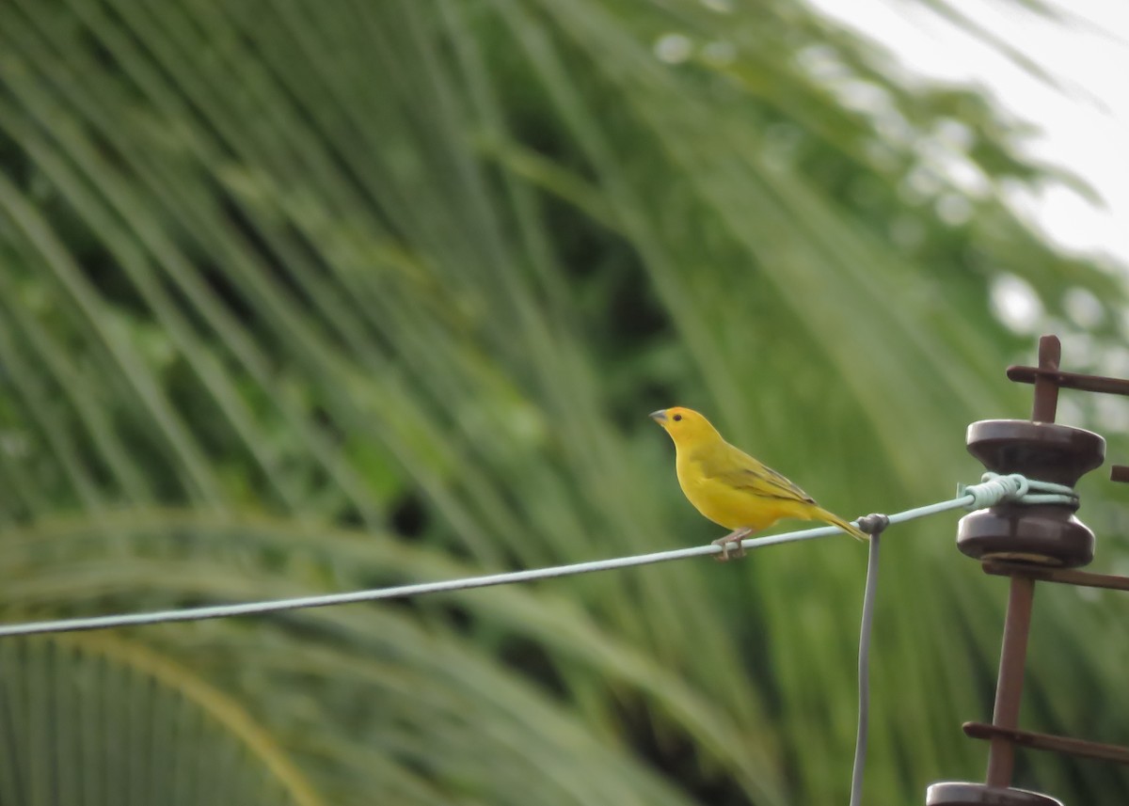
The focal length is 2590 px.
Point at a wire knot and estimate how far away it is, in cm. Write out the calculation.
Pixel: (1015, 491)
Endpoints: (956, 489), (1077, 494)
Apparent size = √((1077 - 956)² + (494 - 489)²) = 121 px
True size ≈ 6.1 cm
Distance from the camera = focal length × true size / apparent size = 2590 × 6.1 / 121 = 130.6 cm
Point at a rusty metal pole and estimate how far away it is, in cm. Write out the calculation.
Pixel: (1010, 678)
Endpoints: (997, 784), (1024, 576)
Apparent size = √((1024 - 997)² + (784 - 576)²) = 210 px
True size ≈ 10.5 cm
Distance from the camera = focal length × true size / apparent size = 2590 × 10.5 / 210 = 129.5 cm
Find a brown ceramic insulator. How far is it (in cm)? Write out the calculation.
Pixel: (1026, 519)
Endpoints: (1023, 561), (1040, 422)
Apparent size = √((1040 - 1023)² + (561 - 422)²) = 140 px
True size ≈ 7.1 cm
Distance from the camera = focal length × true size / apparent size = 2590 × 7.1 / 140 = 131.3 cm
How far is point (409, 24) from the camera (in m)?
1.273
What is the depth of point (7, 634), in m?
1.242
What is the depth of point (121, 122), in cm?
121.6
